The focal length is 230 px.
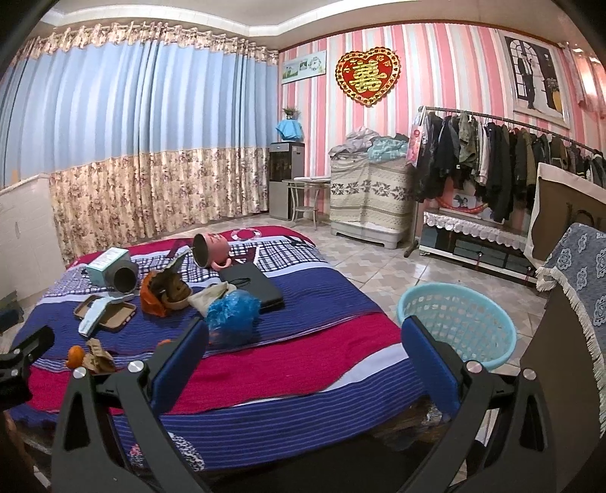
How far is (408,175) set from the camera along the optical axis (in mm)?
1845

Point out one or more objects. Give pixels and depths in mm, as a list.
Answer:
- clothes rack (492, 159): 1254 mm
- black case (252, 284): 410 mm
- pink mug (212, 248): 480 mm
- light blue basket (456, 328): 436 mm
- blue plastic bag (233, 313): 274 mm

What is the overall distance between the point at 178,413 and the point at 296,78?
358.0cm

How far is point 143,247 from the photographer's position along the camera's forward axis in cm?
55.8

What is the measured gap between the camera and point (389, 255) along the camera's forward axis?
194.0 centimetres

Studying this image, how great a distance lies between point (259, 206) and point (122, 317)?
9.925ft

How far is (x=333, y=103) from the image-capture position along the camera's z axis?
8.156 ft

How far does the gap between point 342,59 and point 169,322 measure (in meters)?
3.184

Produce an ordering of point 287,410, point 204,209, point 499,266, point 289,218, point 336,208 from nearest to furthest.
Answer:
point 287,410 → point 499,266 → point 336,208 → point 204,209 → point 289,218

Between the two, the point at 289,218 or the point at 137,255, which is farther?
the point at 289,218

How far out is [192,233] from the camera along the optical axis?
2.444 metres

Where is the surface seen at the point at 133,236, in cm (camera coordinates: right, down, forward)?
(-183.1, -13.8, 202.0)

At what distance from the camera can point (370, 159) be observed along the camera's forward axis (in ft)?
6.287

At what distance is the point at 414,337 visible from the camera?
9.3 cm

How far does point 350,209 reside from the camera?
7.300ft

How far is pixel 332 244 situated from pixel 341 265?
18.41 inches

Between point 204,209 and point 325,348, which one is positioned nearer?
point 325,348

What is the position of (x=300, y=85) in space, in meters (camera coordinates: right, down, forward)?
(-0.053, -2.269, 2.674)
